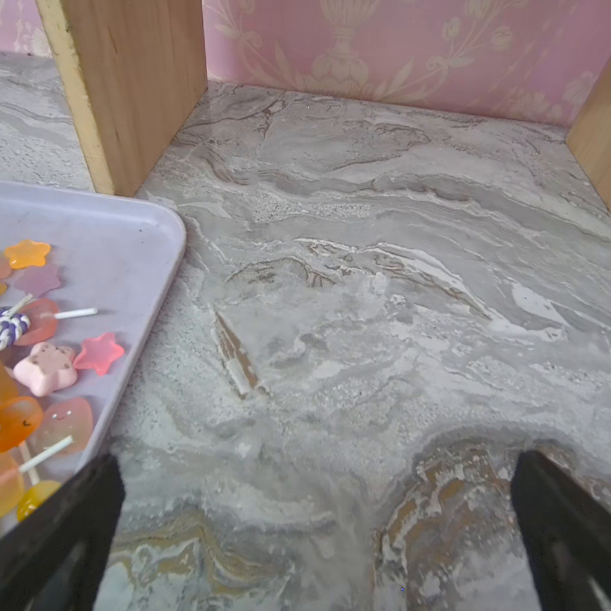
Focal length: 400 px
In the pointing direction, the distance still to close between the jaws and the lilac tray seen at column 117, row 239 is 16.5 cm.
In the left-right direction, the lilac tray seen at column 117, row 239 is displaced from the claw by 12.4 cm to the left.
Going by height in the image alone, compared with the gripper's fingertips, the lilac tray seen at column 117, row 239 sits higher.
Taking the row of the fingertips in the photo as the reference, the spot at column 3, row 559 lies below it.
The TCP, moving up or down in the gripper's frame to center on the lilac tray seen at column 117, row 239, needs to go 2.2 cm down.
